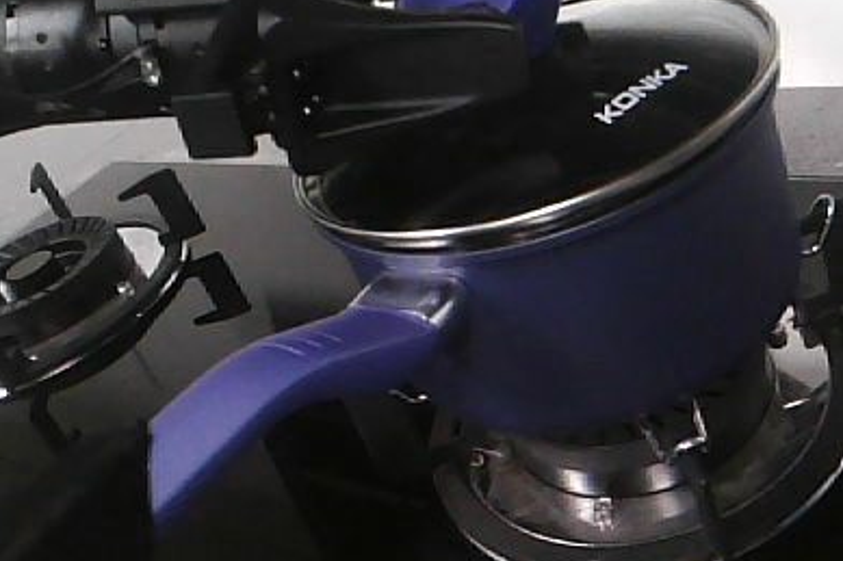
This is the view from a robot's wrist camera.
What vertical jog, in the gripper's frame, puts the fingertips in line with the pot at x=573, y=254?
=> down by 5.0 centimeters
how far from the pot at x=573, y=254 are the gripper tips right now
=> 19.3 centimeters
